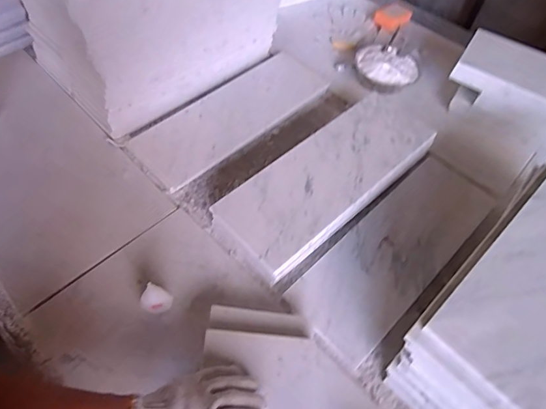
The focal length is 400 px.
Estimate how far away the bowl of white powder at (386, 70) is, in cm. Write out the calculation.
Edges: (354, 67), (419, 67)
Physical span ≈ 15.4 cm
Span in pixels = 419 − 354 = 65 px
Depth = focal length × physical span / span in pixels = 400 × 15.4 / 65 = 94.8 cm
